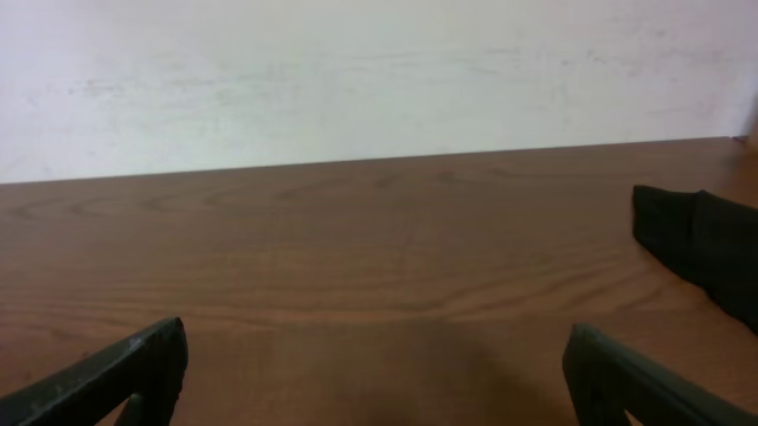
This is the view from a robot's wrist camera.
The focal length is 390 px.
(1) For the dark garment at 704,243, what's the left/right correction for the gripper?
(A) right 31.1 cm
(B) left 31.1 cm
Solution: A
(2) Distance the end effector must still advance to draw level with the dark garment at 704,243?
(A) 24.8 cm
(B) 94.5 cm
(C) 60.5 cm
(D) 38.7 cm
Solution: A
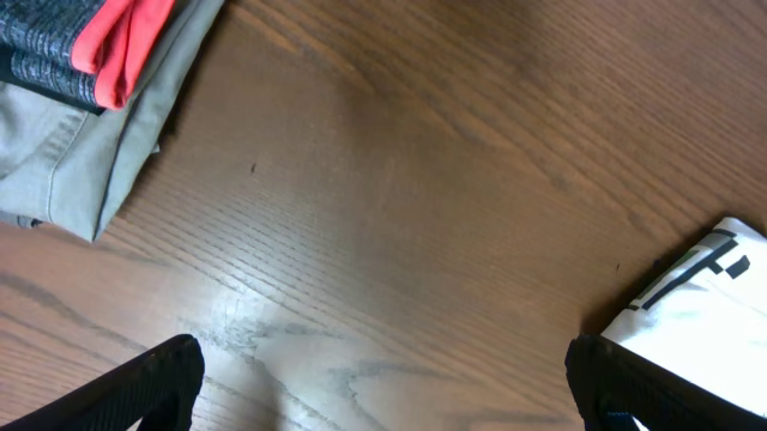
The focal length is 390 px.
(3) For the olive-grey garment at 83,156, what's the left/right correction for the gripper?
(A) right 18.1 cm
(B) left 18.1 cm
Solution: B
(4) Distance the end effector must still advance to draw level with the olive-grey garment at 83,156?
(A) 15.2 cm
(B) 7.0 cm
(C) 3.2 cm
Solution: A
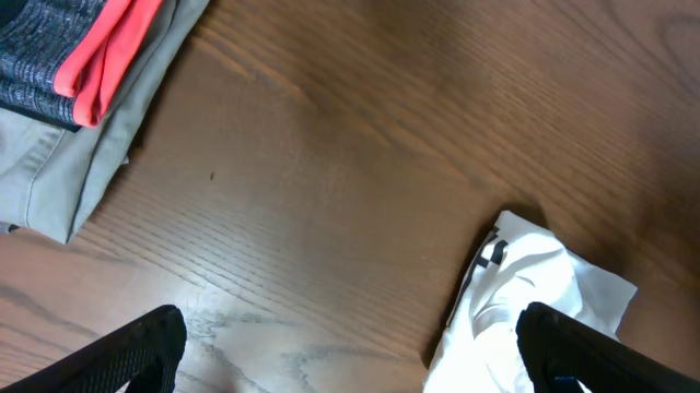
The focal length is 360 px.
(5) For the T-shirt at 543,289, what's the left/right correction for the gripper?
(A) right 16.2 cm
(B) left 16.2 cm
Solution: A
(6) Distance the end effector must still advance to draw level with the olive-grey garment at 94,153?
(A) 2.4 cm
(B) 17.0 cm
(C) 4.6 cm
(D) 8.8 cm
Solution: B
